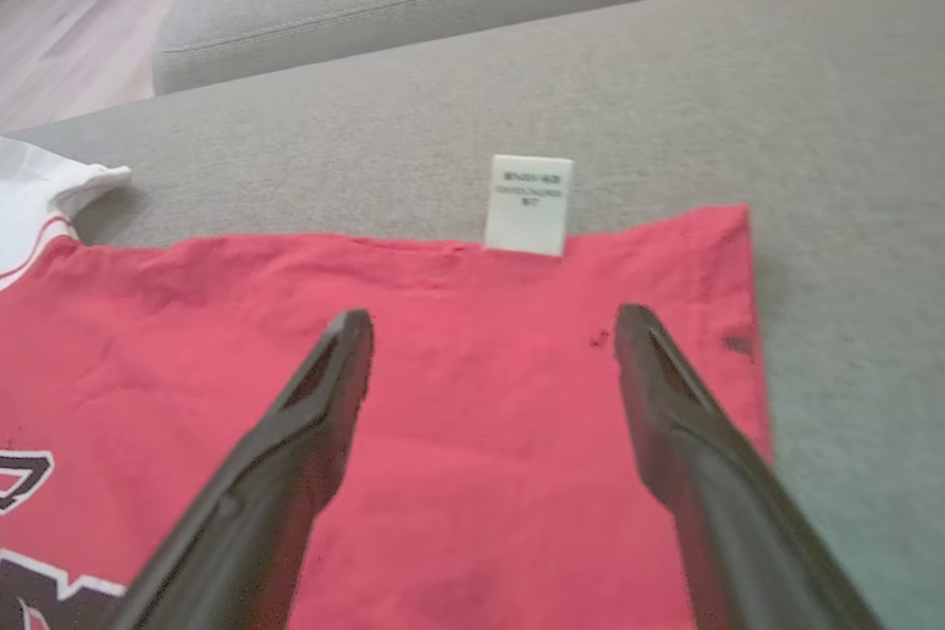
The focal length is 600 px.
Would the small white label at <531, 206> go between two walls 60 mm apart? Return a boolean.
true

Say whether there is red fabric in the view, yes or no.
Yes, there is red fabric.

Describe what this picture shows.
Two dark gripper fingers reach over a red piece of fabric with a white tag on its edge, lying on a grey textile surface.

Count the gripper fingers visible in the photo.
There are two gripper fingers.

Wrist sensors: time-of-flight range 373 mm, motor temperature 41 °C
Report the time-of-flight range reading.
The time-of-flight range reading is 373 mm.

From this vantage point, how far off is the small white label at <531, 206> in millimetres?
209

